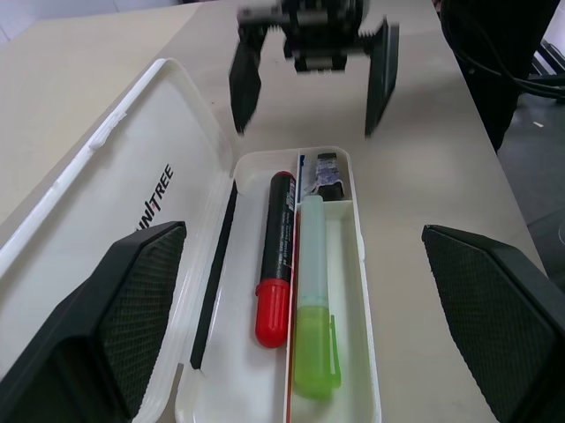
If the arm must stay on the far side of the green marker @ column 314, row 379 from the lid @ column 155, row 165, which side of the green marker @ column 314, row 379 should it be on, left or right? right
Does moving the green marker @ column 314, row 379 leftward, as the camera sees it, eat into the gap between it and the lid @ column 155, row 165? yes
